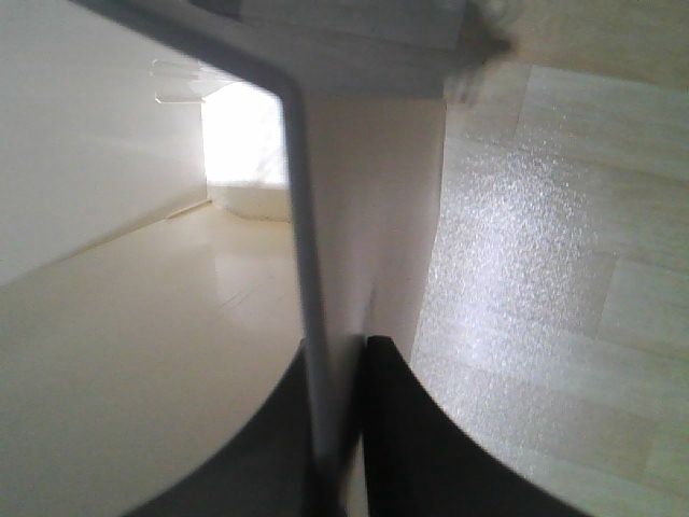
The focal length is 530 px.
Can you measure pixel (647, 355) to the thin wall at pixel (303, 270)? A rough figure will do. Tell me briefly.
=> About 32 inches apart.
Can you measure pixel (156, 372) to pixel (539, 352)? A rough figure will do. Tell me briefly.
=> About 25 inches apart.
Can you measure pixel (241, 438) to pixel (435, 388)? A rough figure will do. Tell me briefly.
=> About 30 inches apart.
